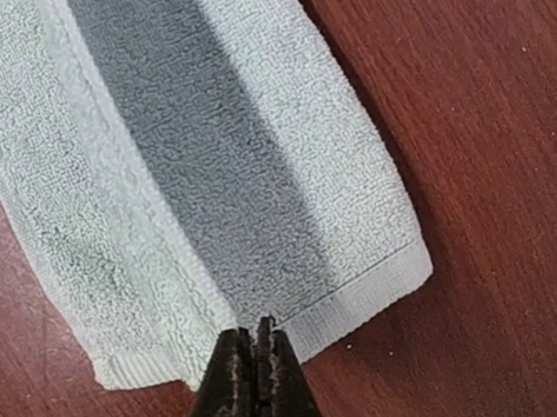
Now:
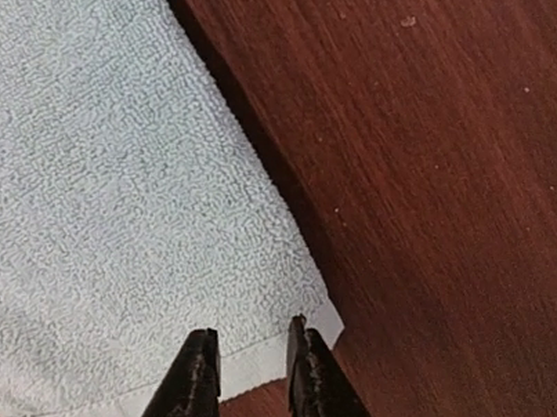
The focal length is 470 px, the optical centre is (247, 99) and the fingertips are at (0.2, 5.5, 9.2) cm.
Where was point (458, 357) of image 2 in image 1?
[482, 289]
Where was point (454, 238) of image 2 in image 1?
[471, 172]
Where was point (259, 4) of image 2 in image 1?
out of view
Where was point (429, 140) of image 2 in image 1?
[444, 86]
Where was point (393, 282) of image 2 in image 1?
[421, 211]
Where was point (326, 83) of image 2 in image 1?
[359, 37]
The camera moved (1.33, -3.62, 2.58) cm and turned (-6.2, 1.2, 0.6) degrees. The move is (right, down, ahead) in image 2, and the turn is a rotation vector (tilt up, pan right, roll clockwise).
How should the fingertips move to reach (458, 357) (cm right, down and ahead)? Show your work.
Same point in image 1: (482, 289)
Lens distortion: too large to triangulate
Depth ≈ 13.6 cm
Right of the camera ≈ 7.4 cm
Down from the camera ≈ 9.1 cm
From the fingertips = (right, down, depth) − fingertips = (7.4, 9.1, 13.6) − (0.2, 5.5, 9.2) = (7.2, 3.6, 4.4) cm
Between the fingers? no
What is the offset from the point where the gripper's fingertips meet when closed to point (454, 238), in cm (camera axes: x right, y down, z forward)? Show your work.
Same point in image 1: (471, 172)
Lens distortion: large, but it has little effect on this depth
Corrected for the turn = (471, 172) rotated by (6.2, -1.2, -0.6) degrees = (457, 118)
Shift in y = 118 − 238 = -120 px
Pixels from centre = 118 − 99 = 19 px
Depth = (focal length × move down − pixels from centre × move ahead) / shift = (470 × (-3.62) − 19 × 2.58) / (-120) = (-1701.4 − 49.02) / (-120) = -1750.42 / (-120) = 14.6 cm
Right of the camera ≈ 7.1 cm
Down from the camera ≈ 4.8 cm
From the fingertips = (right, down, depth) − fingertips = (7.1, 4.8, 14.6) − (0.2, 5.5, 9.2) = (6.9, -0.7, 5.4) cm
Between the fingers? no
